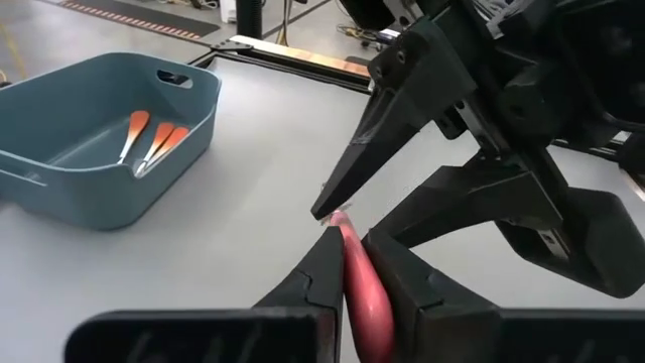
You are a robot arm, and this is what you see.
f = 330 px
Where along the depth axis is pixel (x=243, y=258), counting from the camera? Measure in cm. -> approx. 27.8 cm
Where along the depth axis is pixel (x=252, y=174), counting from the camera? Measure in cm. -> approx. 36.3 cm
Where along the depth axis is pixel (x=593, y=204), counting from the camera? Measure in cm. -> approx. 13.0 cm
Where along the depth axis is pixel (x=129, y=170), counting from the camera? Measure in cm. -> approx. 24.3 cm
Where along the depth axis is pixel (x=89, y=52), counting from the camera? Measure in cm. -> approx. 242.6 cm
